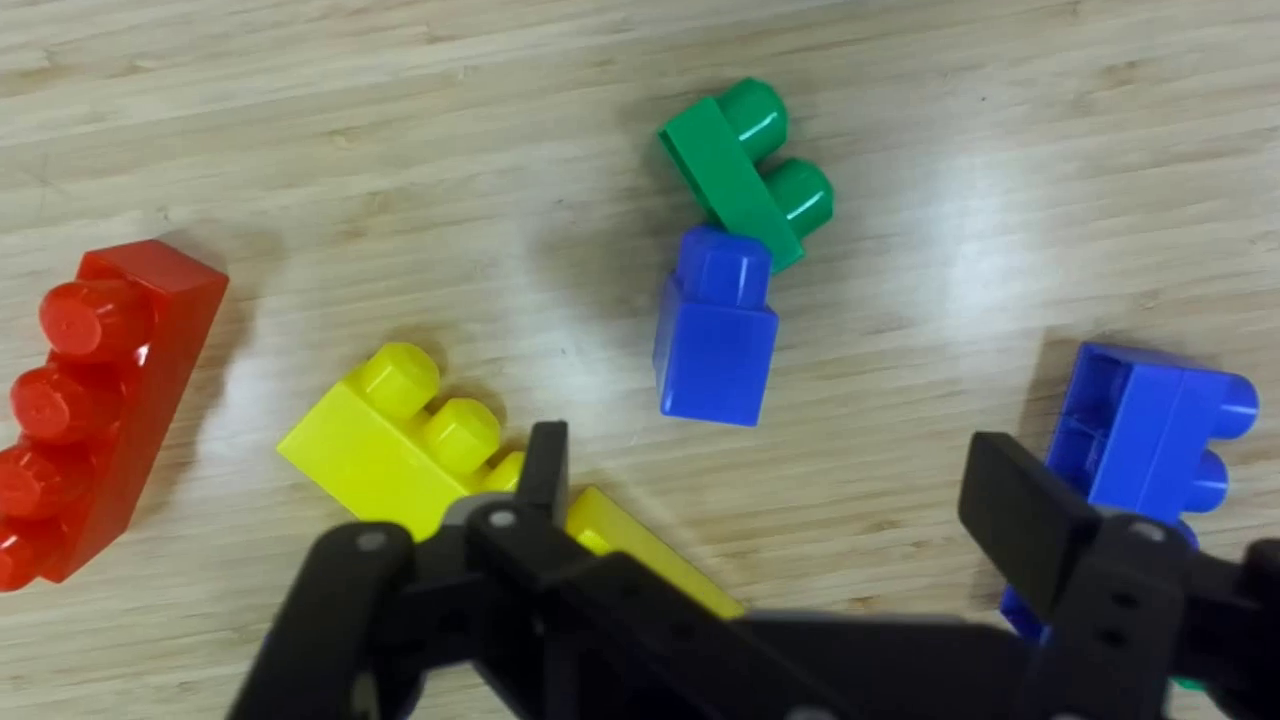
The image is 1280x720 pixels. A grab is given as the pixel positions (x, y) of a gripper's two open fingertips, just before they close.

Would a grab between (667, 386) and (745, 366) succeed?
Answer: No

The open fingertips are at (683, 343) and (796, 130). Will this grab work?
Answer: No

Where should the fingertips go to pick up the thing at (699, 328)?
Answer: [[641, 244], [832, 248]]

